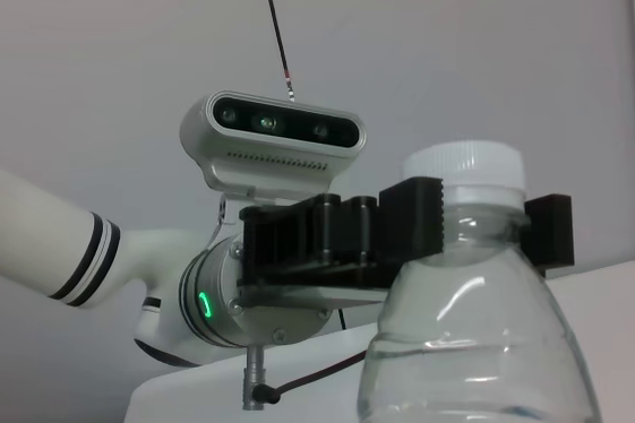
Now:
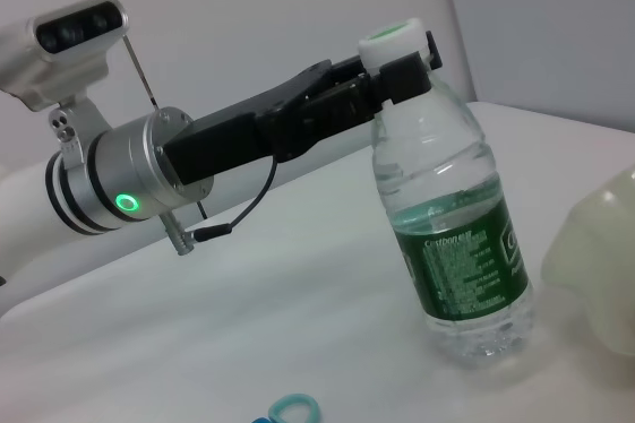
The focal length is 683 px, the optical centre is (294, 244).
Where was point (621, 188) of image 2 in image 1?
out of view
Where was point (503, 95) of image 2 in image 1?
out of view
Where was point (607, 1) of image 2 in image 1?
out of view
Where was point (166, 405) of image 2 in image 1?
out of view
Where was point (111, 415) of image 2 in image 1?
out of view
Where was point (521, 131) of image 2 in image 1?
out of view
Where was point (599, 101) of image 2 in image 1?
out of view
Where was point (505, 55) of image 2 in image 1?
out of view
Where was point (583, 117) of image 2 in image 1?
out of view
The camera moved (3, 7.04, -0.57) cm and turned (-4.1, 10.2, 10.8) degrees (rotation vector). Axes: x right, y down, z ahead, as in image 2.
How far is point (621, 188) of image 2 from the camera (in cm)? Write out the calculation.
Same point in image 1: out of view, so can't triangulate
Depth ≈ 41.8 cm
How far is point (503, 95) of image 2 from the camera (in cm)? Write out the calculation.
Same point in image 1: out of view, so can't triangulate
Depth ≈ 77.7 cm
